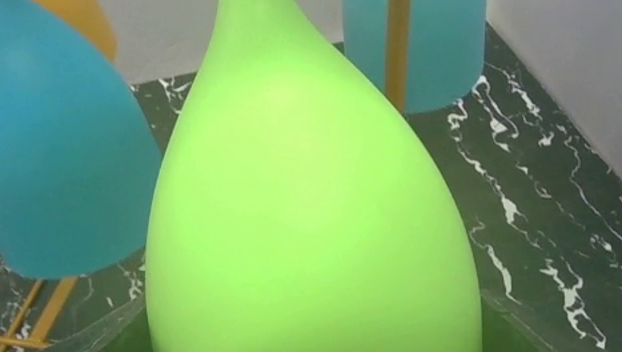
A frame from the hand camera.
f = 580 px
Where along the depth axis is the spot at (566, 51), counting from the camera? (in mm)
Estimated at 566mm.

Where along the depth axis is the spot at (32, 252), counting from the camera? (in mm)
Estimated at 242mm.

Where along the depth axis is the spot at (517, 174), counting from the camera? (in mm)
Estimated at 529mm.

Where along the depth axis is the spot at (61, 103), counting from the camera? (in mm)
Estimated at 225mm.

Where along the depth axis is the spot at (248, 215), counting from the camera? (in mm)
Estimated at 96mm.

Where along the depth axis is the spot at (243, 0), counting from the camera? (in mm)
Estimated at 106mm.

